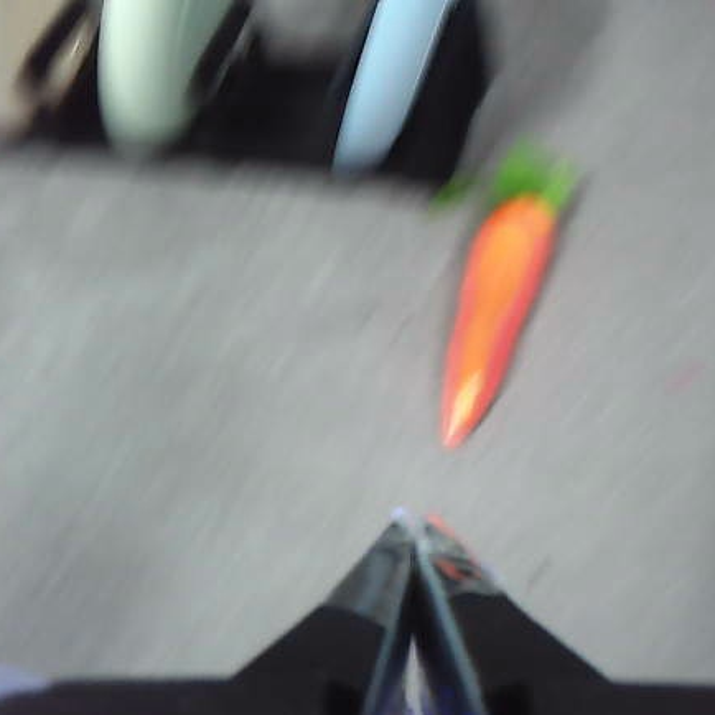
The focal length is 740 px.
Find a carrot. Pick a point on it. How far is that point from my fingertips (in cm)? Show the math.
Where the fingertips would meet: pixel (414, 536), depth ≈ 13.4 cm
Carrot: pixel (513, 243), depth ≈ 41.1 cm
Forward = object depth - fingertip depth = 41.1 - 13.4 = 27.7 cm
Right of the fingertips ≈ 5.4 cm
Down from the fingertips ≈ -10.9 cm
Straight-line distance = sqrt(forward^2 + right^2 + down^2) = sqrt(27.7^2 + 5.4^2 + (-10.9)^2) = 30.3 cm
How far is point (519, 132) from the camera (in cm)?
49.7
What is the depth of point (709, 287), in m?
0.417
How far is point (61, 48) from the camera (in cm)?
53.6
